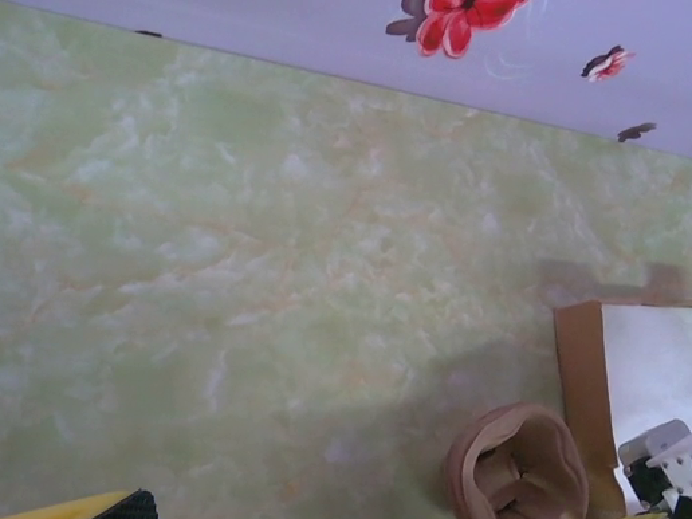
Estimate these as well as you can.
Operator: How far forward is the carrier, measured from the fingertips along where the gripper points?
Robot: 0.24 m
Operator: distance left right from fingers to the carrier?
Robot: 0.08 m to the right
